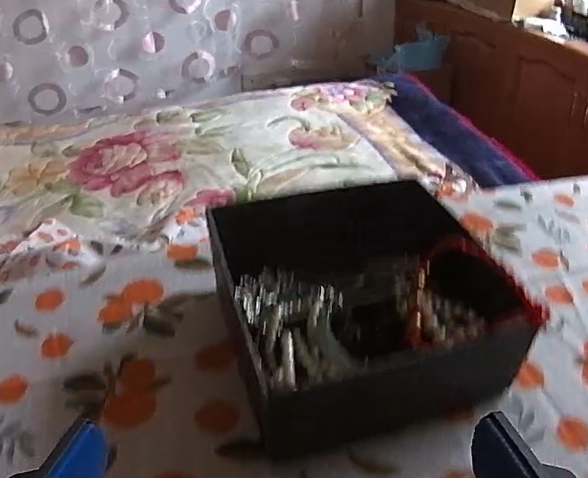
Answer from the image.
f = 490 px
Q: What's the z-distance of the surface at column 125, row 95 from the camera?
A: ~193 centimeters
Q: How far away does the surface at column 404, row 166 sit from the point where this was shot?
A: ~102 centimeters
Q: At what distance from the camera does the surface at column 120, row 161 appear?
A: ~105 centimeters
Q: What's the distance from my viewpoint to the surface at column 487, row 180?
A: ~98 centimeters
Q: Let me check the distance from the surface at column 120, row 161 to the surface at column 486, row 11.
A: ~144 centimeters
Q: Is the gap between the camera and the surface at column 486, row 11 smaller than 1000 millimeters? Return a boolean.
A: false
